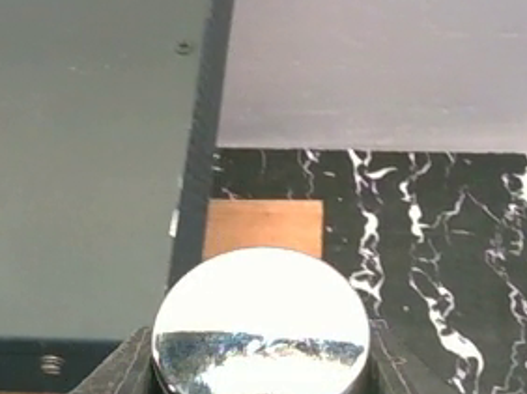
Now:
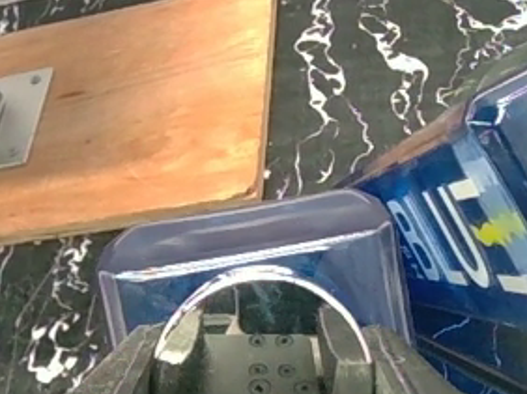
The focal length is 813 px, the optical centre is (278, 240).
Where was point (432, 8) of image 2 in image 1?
[485, 279]
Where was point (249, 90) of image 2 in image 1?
hidden
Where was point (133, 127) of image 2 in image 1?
hidden
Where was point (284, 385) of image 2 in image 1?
out of view
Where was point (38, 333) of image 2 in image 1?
out of view
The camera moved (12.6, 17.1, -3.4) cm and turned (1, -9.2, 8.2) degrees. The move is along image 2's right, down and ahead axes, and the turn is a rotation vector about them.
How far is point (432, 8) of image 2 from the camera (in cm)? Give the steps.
Same point in image 1: (485, 279)
Lens distortion: small
Without the rotation = (485, 279) rotated by (-1, 9.2, -8.2) degrees = (636, 254)
Parallax in y = 254 − 8 = 246 px
Pixels from centre = 254 − 240 = 14 px
Depth = (focal length × move down − pixels from centre × move ahead) / parallax = (813 × 17.1 − 14 × (-3.4)) / 246 = (13902.3 − (-47.6)) / 246 = 13949.9 / 246 = 56.7 cm
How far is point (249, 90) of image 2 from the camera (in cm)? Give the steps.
Same point in image 1: hidden, so can't triangulate
Estimated depth ≈ 54.3 cm
